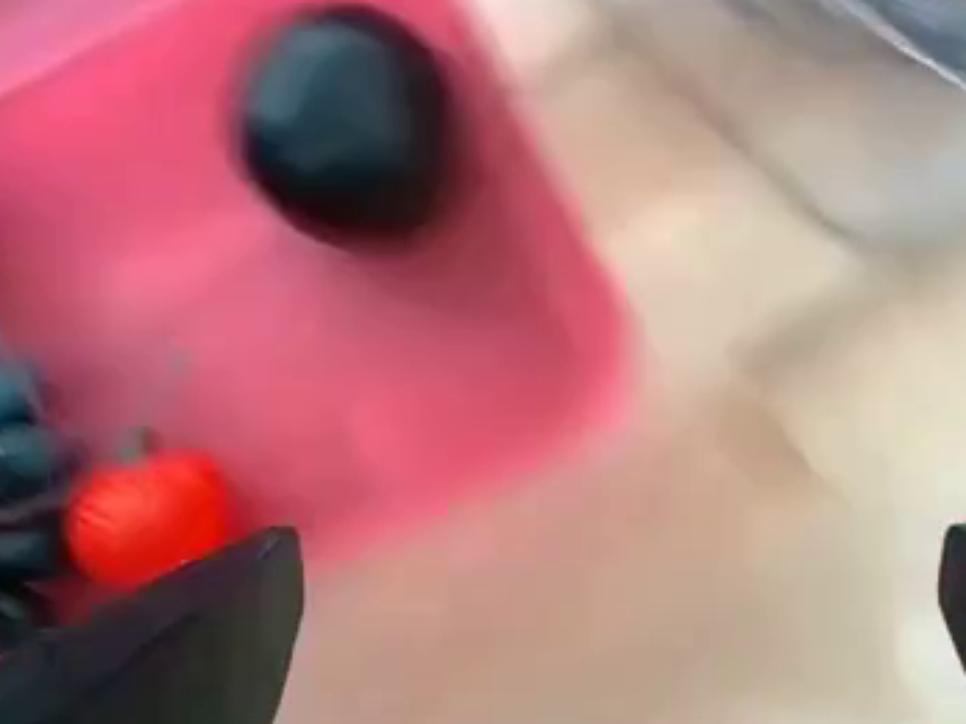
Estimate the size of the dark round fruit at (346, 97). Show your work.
Actual size ≈ 5.2 cm
Opposite edges: (346, 6), (346, 240)
Apparent size = 240 - 6 = 234 px
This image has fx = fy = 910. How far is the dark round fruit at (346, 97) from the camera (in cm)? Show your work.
Distance from the camera = focal length × actual size / apparent size = 910 × 5.2 / 234 = 20.2 cm
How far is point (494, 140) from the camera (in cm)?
24.4
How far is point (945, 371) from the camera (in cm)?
22.2
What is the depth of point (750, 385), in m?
0.228
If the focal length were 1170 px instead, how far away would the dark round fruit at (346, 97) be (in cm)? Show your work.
Distance from the camera = focal length × actual size / apparent size = 1170 × 5.2 / 234 = 26.0 cm
